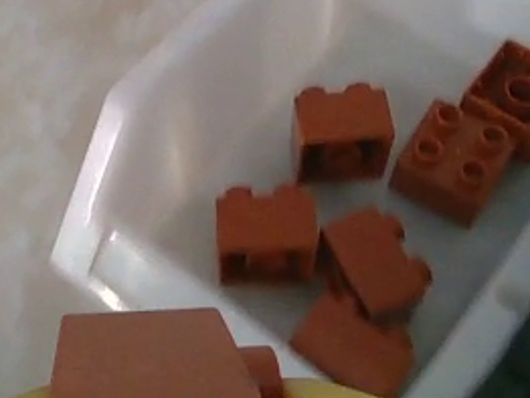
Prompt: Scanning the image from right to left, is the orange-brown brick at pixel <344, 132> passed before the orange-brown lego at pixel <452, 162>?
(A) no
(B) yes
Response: A

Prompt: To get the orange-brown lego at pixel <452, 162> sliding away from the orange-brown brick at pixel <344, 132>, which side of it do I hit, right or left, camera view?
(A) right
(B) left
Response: B

